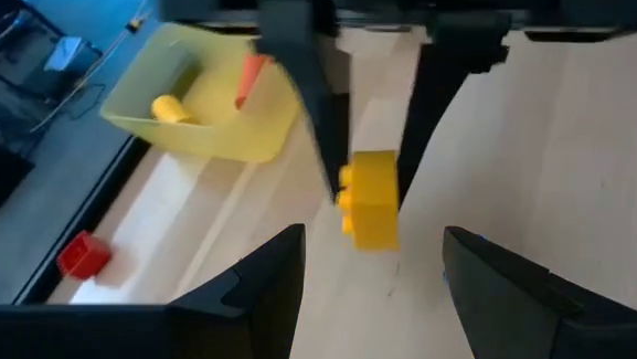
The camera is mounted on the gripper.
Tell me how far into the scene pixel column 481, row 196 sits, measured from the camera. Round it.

0.23 m

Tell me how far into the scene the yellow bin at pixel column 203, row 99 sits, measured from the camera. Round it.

0.41 m

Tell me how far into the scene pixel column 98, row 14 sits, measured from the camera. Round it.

3.16 m

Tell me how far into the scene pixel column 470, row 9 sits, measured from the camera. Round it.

0.12 m

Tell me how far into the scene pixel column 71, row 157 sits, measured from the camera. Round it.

2.26 m

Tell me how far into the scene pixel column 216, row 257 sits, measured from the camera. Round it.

0.30 m

